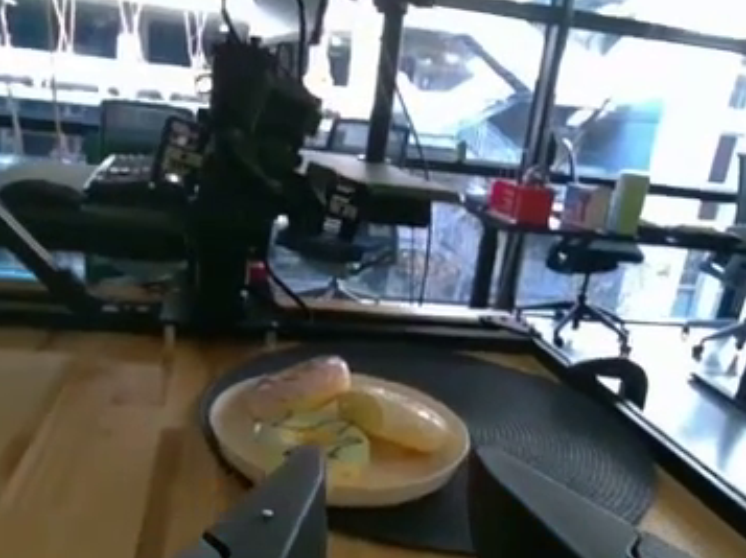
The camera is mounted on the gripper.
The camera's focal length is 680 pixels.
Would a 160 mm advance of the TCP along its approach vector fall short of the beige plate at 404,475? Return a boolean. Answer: True
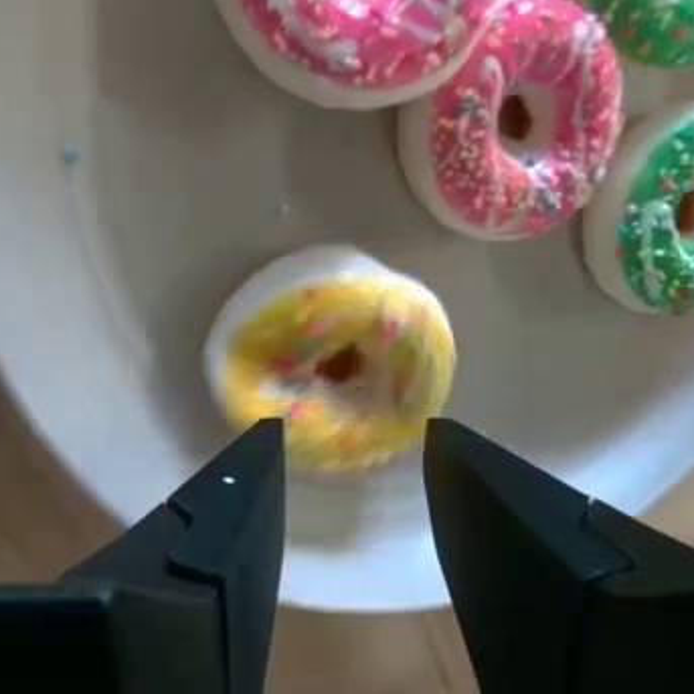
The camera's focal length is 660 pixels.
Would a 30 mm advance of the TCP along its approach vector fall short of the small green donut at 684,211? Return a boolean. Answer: True
